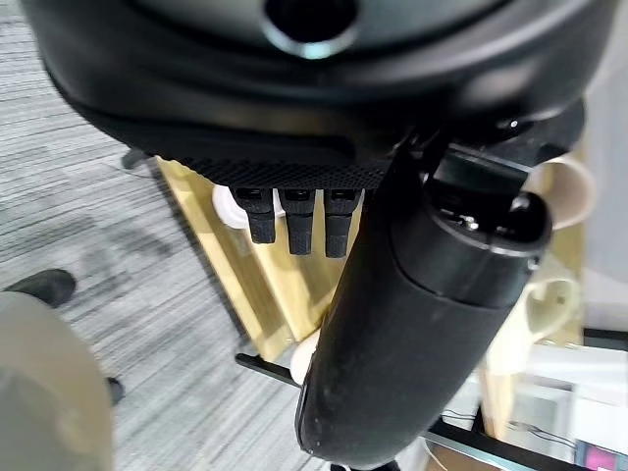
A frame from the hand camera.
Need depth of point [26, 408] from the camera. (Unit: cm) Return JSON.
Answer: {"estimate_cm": 18.0}
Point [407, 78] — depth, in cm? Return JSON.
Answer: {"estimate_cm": 4.5}
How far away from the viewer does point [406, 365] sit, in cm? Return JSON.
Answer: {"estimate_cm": 6.7}
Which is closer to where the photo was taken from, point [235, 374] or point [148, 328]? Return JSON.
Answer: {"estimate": "point [148, 328]"}
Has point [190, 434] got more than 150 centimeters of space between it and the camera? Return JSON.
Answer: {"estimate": false}
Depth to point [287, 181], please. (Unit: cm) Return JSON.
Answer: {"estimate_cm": 8.8}
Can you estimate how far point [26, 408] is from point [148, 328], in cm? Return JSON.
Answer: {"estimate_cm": 50.7}
